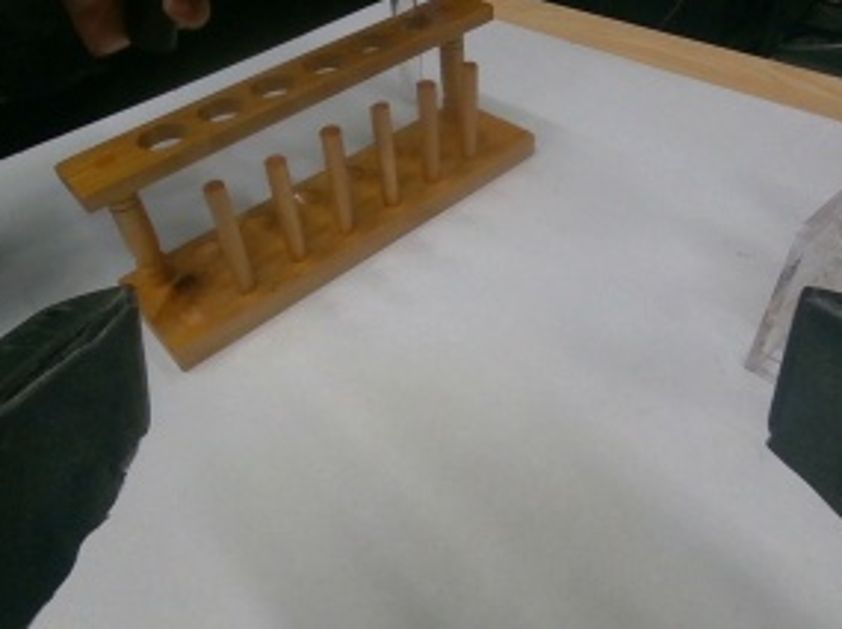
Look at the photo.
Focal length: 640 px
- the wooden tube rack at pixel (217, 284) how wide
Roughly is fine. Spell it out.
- ten centimetres
